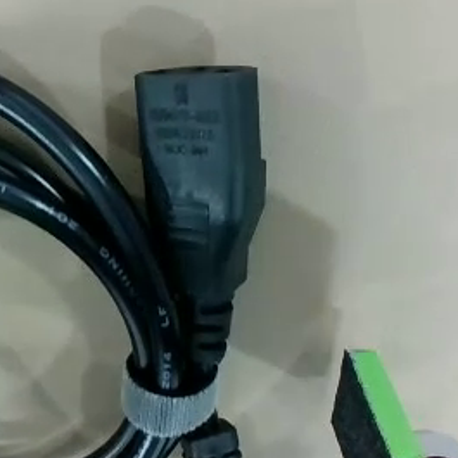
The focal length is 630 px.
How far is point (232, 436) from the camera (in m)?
0.139
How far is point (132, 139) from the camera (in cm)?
13.3
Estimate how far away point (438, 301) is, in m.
0.149
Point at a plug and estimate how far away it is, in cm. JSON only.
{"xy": [197, 113], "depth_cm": 11.0}
